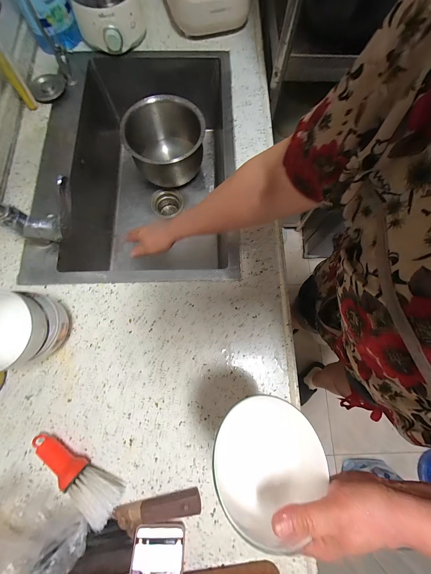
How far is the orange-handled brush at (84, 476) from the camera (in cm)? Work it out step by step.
Edges: (32, 442), (120, 501)
True size parallel to the image plane: about 16.4 cm
Size in pixels = sqrt((120 - 32)^2 + (501 - 442)^2) = 106 px
Focal length: about 230 px
Distance from the camera = focal length * true size / size in pixels = 230 * 16.4 / 106 = 35.6 cm
